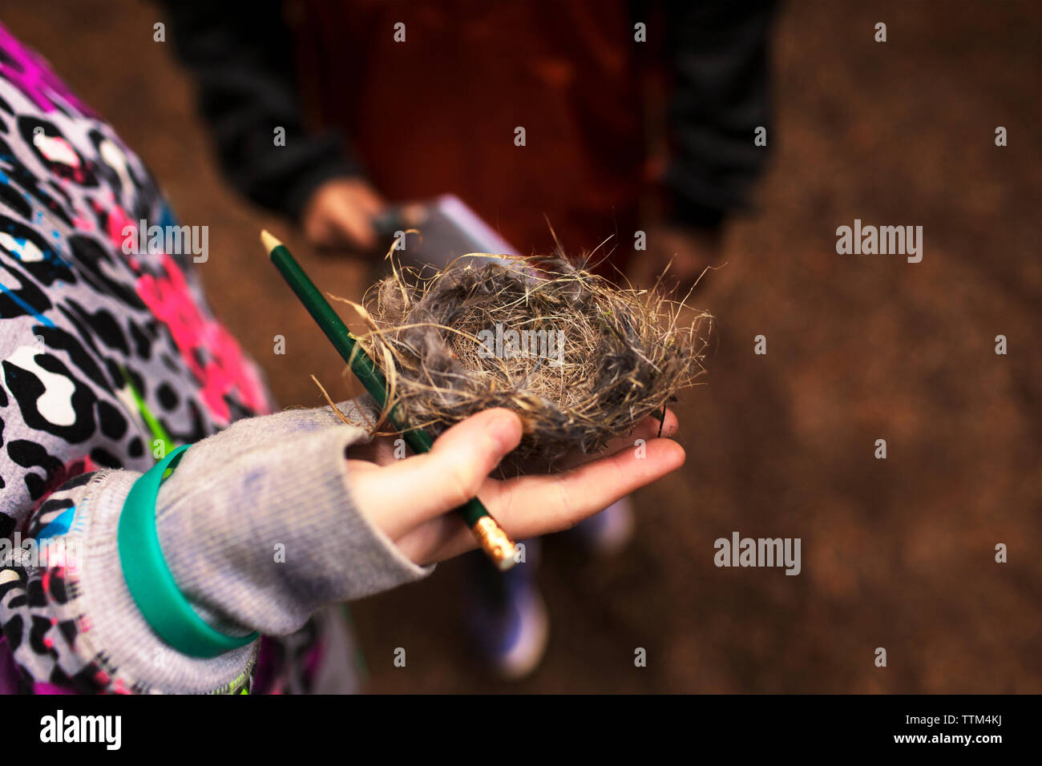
[request] Edge to edge, how wide is the green pencil @ <379, 392>?
[reply] 8 mm
[request] open gripper how much for the blue shoe @ <509, 616>?
[reply] 76 mm
[request] Kindly provide the distance between the teal bracelet @ <159, 575> and the green pencil @ <379, 392>.
[reply] 110 mm
[request] Looking at this picture, how long is the green pencil @ <379, 392>?
[reply] 179 mm
[request] Which is farther out, the green pencil @ <379, 392> or the blue shoe @ <509, 616>?
[reply] the blue shoe
